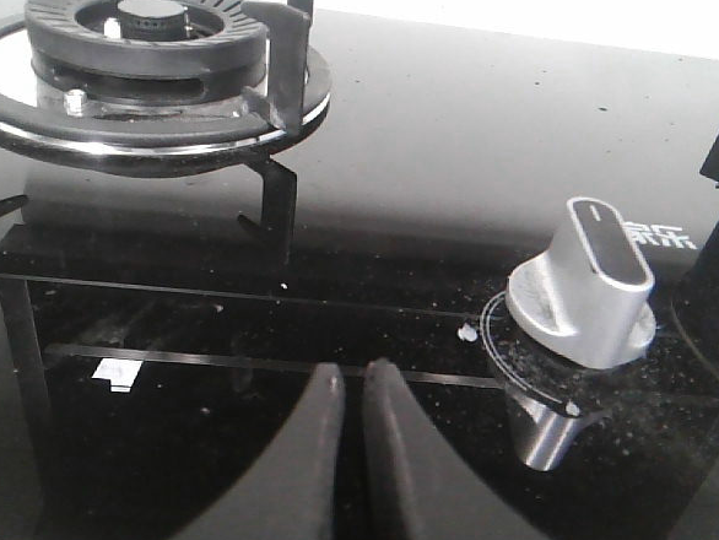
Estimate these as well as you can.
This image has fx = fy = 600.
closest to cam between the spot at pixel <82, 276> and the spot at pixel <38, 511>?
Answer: spot at pixel <38, 511>
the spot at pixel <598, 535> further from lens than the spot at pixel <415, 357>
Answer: No.
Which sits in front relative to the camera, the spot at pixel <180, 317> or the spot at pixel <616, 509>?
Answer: spot at pixel <616, 509>
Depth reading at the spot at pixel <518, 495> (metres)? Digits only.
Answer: 0.147
